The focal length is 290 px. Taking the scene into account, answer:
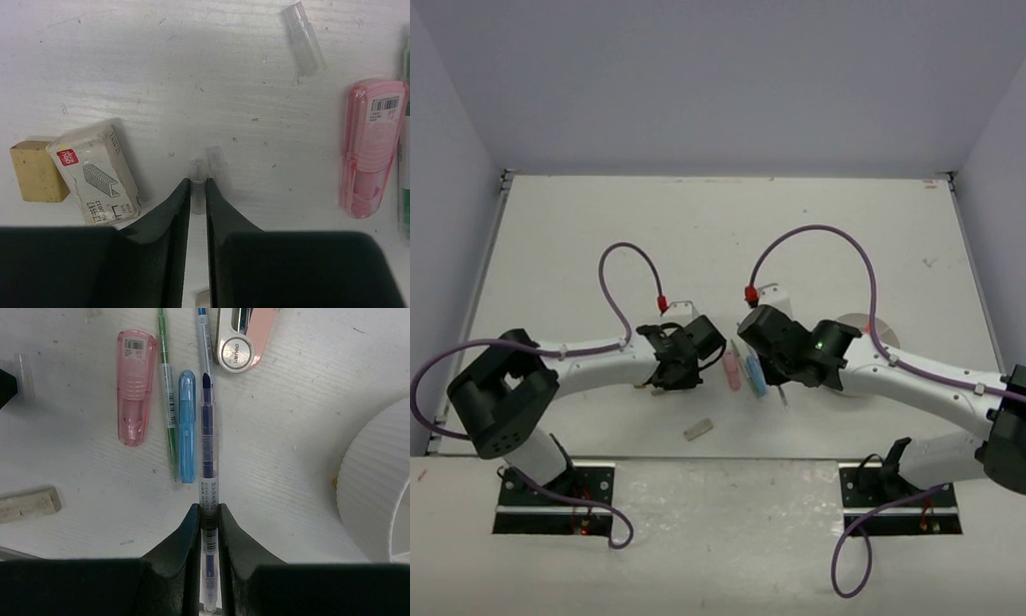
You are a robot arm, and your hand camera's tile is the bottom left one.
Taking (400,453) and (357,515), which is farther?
(357,515)

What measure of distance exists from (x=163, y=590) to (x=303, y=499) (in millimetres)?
228

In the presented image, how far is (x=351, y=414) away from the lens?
234mm

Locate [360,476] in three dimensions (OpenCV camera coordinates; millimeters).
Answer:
(106, 10, 191)

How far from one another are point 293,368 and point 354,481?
0.319 feet

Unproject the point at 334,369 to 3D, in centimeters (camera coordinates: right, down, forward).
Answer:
(10.3, -7.3, 22.5)

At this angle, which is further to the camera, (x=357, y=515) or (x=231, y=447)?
(x=231, y=447)

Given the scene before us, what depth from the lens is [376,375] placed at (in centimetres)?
22.6

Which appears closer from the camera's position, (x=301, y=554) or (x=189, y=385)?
(x=189, y=385)

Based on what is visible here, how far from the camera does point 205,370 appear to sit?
0.220 m

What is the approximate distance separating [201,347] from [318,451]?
0.128m

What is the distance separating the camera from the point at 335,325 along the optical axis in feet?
0.712

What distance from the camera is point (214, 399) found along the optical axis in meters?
0.230

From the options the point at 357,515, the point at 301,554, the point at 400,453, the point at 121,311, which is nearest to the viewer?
the point at 400,453

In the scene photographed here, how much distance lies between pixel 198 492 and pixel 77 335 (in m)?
0.153

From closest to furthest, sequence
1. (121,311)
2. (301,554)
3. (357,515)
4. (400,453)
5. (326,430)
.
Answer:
(400,453)
(357,515)
(121,311)
(326,430)
(301,554)

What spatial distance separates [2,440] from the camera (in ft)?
0.779

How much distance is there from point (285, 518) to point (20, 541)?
0.784 ft

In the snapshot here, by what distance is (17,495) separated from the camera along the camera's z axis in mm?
247

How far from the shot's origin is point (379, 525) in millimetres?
165

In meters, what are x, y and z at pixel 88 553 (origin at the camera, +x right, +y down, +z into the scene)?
(-0.106, 0.084, 0.263)

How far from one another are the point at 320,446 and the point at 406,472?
0.301 ft

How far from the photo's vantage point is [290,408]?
232mm
